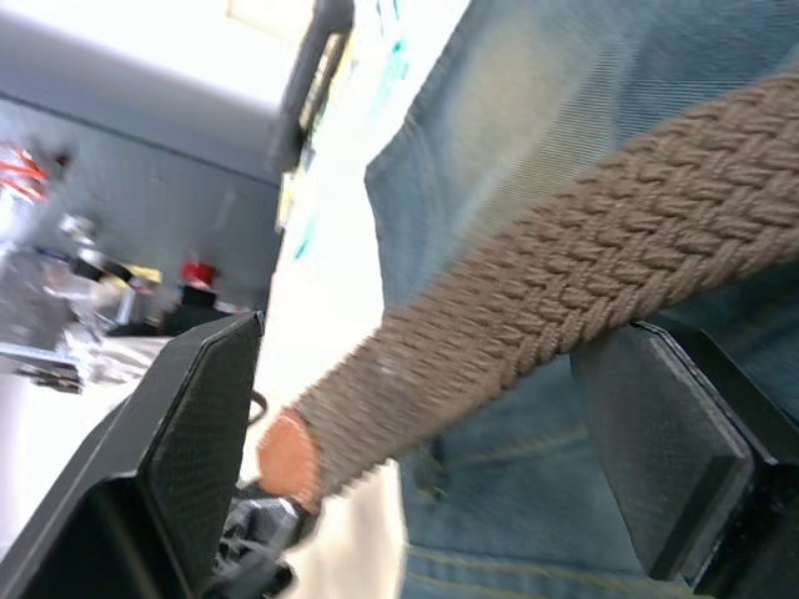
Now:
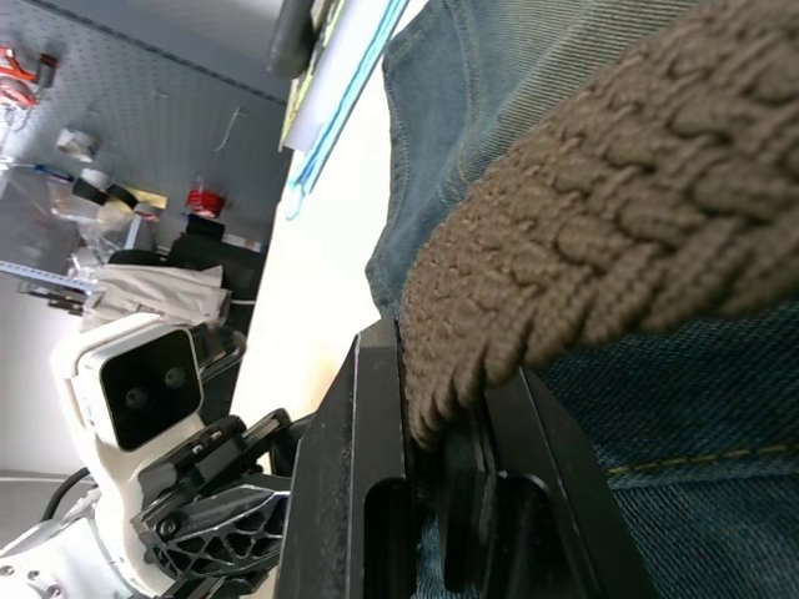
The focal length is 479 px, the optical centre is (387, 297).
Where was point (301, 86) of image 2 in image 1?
[293, 179]
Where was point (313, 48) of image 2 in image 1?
[302, 148]
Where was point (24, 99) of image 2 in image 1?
[36, 193]
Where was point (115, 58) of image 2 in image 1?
[121, 153]
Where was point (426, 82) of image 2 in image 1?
[398, 191]
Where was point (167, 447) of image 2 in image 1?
hidden
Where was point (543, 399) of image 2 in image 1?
on the gripper
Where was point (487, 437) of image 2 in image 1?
on the gripper
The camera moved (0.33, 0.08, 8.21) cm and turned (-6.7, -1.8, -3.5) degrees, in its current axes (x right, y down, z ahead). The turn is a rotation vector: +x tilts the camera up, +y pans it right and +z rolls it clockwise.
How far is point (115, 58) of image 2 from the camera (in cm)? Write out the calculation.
Same point in image 1: (121, 153)
Lens distortion: small
Without the rotation = (121, 153) rotated by (6.7, 1.8, 3.5) degrees = (140, 76)
Shift in x = 140 - 115 = 25 px
Pixels from centre = 140 - 387 = -247 px
Depth = (focal length * move right - pixels from centre * move ahead) / shift = (479 * 0.33 - (-247) * 8.21) / 25 = (158.07 - (-2027.87)) / 25 = 2185.94 / 25 = 87.4 cm
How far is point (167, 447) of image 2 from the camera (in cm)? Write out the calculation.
Same point in image 1: hidden, so can't triangulate
Depth: about 18.1 cm
